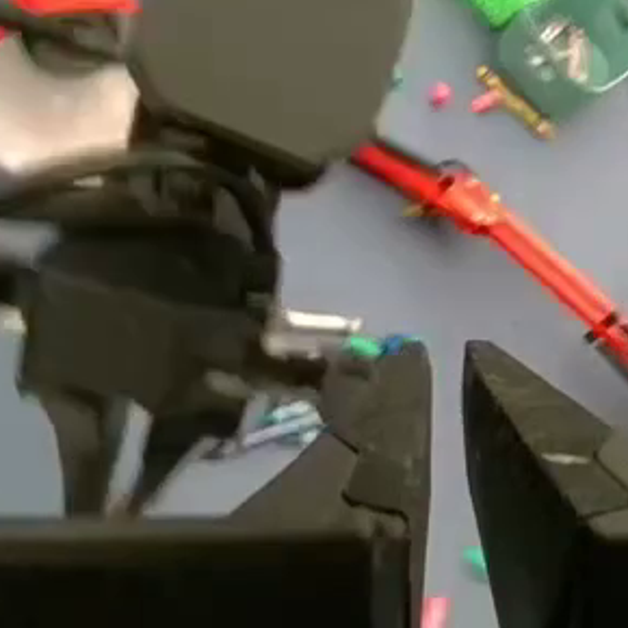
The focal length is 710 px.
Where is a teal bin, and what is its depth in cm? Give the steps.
Location: (581, 42)
Edges: (543, 1), (605, 90)
Span in pixels = sqrt((605 - 543)^2 + (90 - 1)^2) = 108 px
Actual span ≈ 10.8 cm
Distance from the camera = focal length * actual span / span in pixels = 710 * 10.8 / 108 = 71.0 cm
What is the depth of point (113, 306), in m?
0.178
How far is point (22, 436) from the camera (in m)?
0.354
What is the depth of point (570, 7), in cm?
69.8
